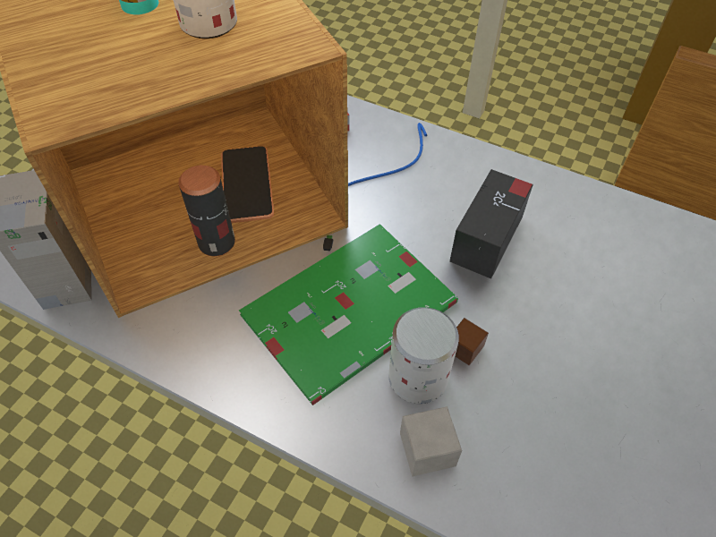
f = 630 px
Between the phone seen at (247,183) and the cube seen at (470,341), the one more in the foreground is the cube.
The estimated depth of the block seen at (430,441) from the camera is 69 cm.
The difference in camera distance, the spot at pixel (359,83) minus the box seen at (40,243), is 167 cm.
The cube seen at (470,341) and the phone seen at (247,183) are 42 cm apart.
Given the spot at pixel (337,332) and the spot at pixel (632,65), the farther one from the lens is the spot at pixel (632,65).
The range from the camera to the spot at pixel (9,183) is 77 cm.
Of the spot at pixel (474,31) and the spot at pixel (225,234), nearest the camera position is the spot at pixel (225,234).
